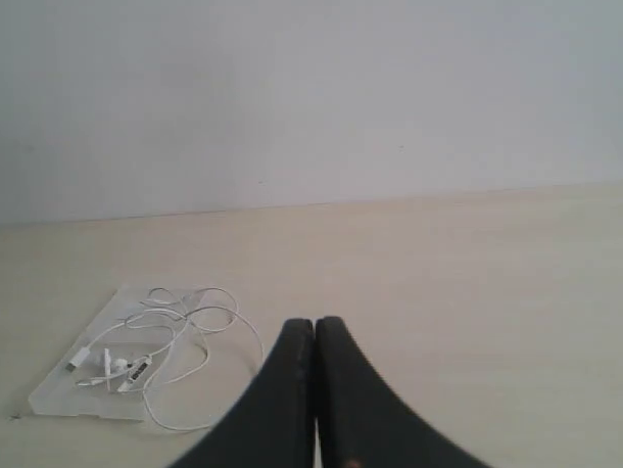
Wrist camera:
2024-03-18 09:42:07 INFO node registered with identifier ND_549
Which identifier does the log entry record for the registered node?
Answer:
ND_549
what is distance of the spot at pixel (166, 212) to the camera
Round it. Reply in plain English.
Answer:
78 centimeters or so.
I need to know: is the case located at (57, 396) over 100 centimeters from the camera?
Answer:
No.
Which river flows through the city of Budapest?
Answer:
The Danube flows through Budapest.
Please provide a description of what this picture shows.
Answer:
The picture shows a light-coloured surface against a pale wall, with tangled white cabling and small items on a translucent flat object at the left, and a dark gripper in the foreground.
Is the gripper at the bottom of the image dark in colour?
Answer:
Yes, it is dark.
